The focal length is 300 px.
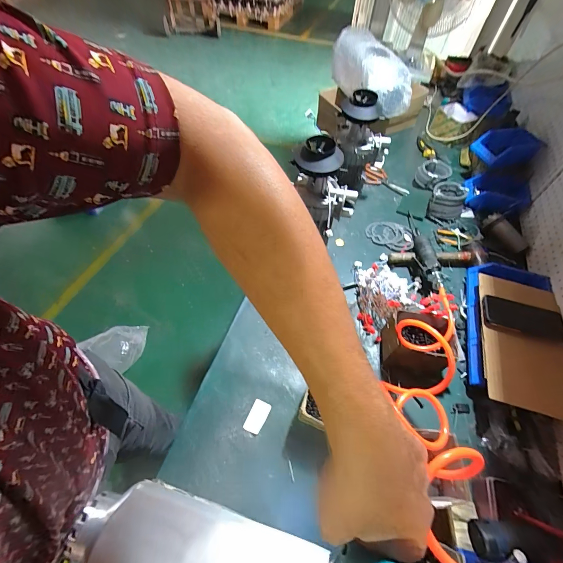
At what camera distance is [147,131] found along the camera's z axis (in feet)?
0.591

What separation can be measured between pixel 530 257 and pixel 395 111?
648 millimetres

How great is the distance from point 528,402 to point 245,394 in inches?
22.37

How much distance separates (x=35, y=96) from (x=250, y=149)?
4.55 inches

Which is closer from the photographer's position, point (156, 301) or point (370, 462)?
point (370, 462)

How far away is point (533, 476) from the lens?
0.584 metres

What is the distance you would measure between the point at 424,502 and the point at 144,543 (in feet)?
1.172

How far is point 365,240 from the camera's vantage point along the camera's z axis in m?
0.961

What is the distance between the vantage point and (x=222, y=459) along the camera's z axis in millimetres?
606

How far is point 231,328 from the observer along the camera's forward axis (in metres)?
0.770

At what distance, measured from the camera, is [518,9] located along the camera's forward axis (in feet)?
6.260

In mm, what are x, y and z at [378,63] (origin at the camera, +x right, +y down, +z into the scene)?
(340, -765, 1061)

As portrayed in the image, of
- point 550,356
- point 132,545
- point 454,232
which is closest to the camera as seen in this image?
point 132,545

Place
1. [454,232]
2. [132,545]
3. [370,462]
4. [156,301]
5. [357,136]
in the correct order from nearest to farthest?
1. [370,462]
2. [132,545]
3. [357,136]
4. [454,232]
5. [156,301]

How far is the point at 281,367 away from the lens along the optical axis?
2.341ft

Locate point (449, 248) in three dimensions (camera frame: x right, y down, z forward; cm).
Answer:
(52.2, -10.1, 93.9)

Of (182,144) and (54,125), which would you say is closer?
(54,125)

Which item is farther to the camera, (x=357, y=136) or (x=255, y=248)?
(x=357, y=136)

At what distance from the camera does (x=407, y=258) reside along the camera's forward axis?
885mm

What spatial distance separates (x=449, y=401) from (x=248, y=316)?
1.662 ft

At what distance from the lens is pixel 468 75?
1.512m

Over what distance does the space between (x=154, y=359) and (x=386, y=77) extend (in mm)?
1543

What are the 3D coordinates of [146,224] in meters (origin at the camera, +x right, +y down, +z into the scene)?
(-0.844, -0.356, 1.886)
